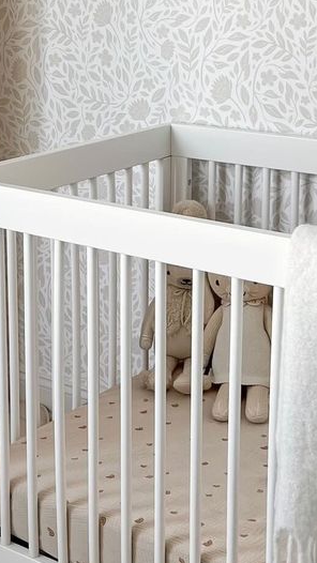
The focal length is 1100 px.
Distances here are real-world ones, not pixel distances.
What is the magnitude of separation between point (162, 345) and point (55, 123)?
3.77ft

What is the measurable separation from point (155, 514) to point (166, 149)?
3.03 ft

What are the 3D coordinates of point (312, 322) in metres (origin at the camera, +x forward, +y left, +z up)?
(1.32, -0.18, -0.05)

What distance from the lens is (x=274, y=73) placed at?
220cm

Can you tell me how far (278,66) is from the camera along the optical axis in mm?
2187

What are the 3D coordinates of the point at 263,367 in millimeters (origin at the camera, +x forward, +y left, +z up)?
(2106, -197, -159)

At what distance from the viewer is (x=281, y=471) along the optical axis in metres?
1.36

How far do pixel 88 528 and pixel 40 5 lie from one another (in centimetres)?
129

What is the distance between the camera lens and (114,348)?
2.50 metres

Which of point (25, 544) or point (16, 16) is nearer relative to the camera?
point (25, 544)

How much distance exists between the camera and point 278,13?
2155 mm

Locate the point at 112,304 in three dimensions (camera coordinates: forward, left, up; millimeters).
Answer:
(2495, 103, -50)

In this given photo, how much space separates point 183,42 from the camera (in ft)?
7.58

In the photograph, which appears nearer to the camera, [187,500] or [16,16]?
[187,500]

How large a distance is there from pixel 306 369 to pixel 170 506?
0.52 meters

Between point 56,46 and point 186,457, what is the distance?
109 cm

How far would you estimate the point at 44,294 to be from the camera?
2772 mm

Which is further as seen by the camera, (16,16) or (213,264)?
(16,16)

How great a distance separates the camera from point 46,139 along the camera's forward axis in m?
2.61

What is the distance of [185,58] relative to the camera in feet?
7.61

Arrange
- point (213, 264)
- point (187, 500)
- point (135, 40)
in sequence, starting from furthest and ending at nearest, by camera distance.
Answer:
point (135, 40) → point (187, 500) → point (213, 264)

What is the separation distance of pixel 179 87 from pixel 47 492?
952 mm

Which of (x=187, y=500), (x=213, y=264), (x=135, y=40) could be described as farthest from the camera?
(x=135, y=40)
